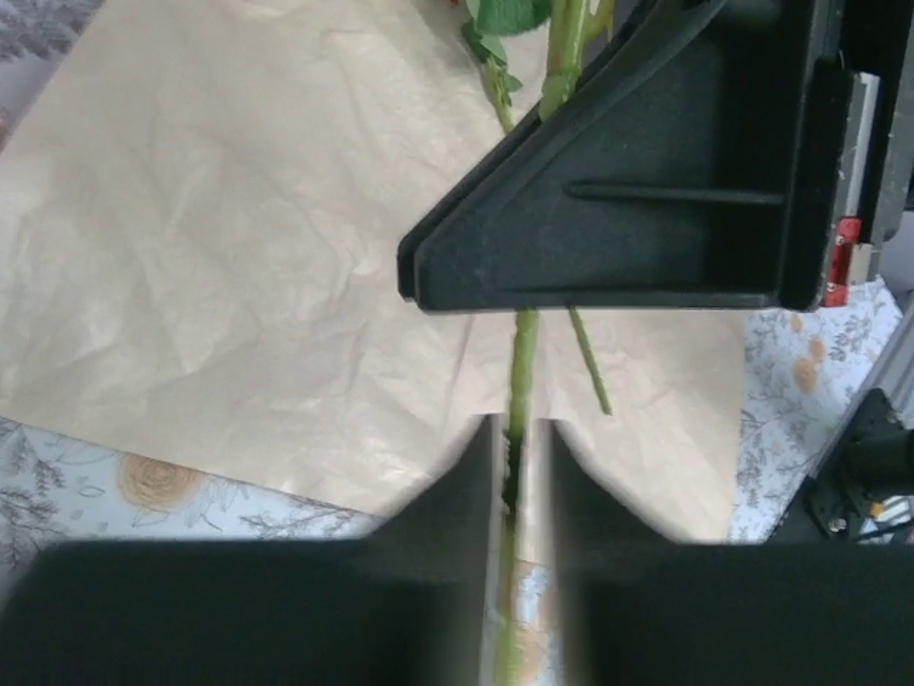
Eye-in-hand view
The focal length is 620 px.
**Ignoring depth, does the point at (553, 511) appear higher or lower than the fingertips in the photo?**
lower

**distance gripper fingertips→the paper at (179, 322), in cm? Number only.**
26.5

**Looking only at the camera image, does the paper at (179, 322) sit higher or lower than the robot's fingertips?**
higher

